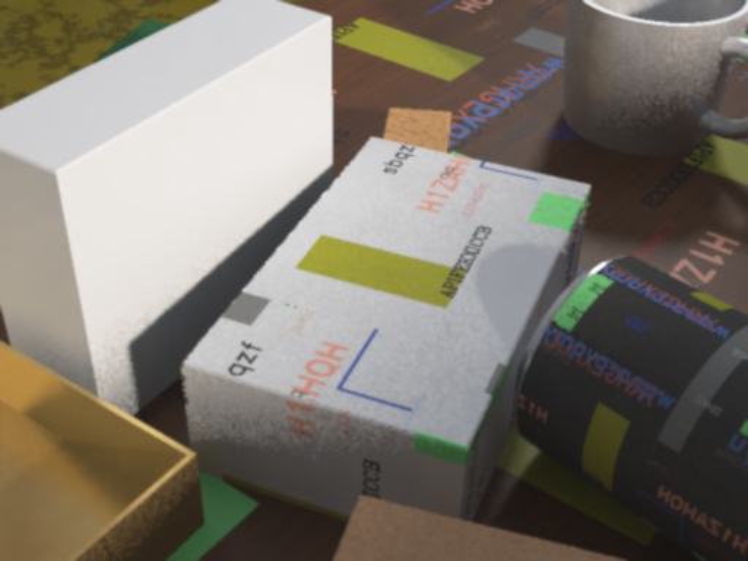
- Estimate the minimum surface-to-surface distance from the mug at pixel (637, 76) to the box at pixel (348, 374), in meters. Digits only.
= 0.114
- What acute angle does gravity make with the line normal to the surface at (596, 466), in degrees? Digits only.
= 82
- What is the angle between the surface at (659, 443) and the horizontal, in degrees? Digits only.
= 64
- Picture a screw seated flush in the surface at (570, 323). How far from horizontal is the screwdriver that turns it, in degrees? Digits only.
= 53
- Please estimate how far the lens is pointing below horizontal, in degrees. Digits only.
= 37
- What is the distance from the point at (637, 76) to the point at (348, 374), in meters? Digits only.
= 0.262
